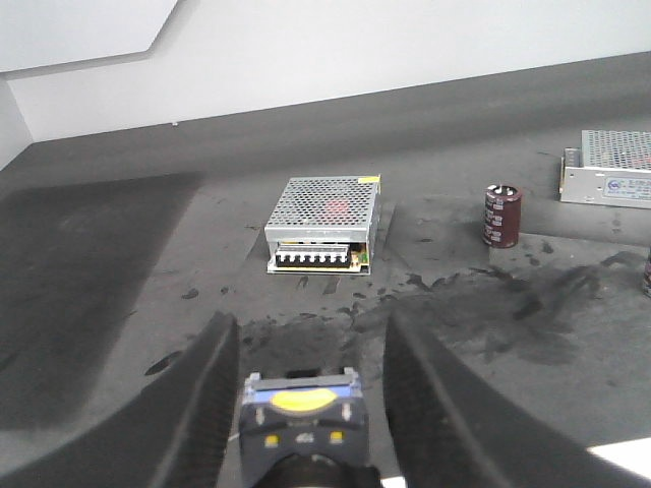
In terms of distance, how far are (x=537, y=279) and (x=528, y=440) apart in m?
0.38

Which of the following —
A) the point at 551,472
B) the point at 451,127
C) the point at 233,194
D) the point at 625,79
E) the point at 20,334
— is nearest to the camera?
the point at 551,472

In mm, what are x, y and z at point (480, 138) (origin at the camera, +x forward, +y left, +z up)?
(677, -224, 111)

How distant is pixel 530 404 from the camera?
0.31 meters

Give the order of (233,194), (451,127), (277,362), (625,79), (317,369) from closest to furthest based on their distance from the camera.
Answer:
(317,369) < (277,362) < (233,194) < (451,127) < (625,79)

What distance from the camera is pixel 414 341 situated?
0.332 feet

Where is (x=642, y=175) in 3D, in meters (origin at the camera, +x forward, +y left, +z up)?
(0.468, -0.303, 0.043)

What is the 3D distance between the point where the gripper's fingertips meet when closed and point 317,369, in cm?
23.6

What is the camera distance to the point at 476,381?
0.09 m

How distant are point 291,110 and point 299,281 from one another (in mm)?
505

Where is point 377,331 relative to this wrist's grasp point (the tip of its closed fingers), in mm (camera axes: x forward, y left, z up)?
(265, -49, -55)

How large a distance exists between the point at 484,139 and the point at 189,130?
0.48 meters

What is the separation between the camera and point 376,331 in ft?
1.26

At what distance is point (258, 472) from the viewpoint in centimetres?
9.9

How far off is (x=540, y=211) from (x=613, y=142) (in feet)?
0.37

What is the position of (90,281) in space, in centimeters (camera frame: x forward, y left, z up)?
(49.9, 22.1, -5.9)

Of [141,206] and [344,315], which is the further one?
[141,206]

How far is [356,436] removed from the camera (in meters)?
0.10

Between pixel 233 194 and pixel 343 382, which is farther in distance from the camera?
pixel 233 194

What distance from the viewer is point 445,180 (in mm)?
587

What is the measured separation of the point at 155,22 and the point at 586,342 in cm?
74.8

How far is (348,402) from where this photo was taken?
0.342ft

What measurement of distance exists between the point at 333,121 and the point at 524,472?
30.35 inches

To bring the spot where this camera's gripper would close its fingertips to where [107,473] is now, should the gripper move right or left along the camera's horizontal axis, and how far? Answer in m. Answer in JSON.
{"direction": "left", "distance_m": 0.025}

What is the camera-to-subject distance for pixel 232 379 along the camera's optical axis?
107 millimetres

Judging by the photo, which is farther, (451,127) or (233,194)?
(451,127)

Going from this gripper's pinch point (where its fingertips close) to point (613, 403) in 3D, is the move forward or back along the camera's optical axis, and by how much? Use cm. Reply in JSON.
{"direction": "forward", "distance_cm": 18.7}
